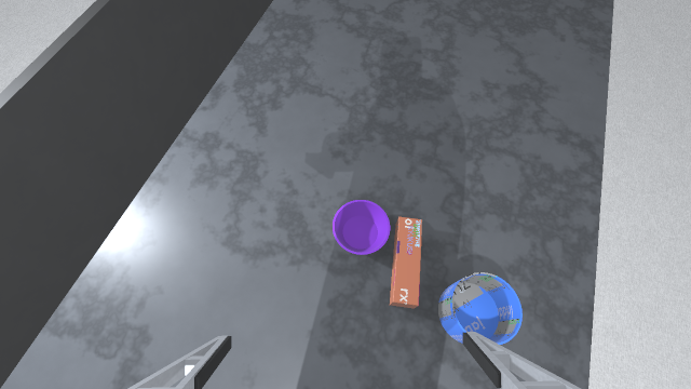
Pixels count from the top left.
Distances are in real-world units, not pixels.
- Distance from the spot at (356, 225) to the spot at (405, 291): 120 mm
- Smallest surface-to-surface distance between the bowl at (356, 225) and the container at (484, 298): 102 mm
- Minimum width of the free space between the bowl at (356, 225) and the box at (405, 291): 11 mm
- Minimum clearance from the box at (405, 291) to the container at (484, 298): 33 mm
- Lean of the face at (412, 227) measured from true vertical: 90 degrees
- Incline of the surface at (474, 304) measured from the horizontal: 0 degrees
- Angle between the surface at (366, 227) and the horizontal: 0 degrees
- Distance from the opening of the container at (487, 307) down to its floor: 60 mm
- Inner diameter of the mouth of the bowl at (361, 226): 76 mm
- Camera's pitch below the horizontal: 66 degrees
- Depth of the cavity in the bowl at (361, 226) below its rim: 26 mm
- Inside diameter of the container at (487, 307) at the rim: 79 mm
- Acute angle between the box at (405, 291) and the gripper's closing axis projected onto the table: 81 degrees
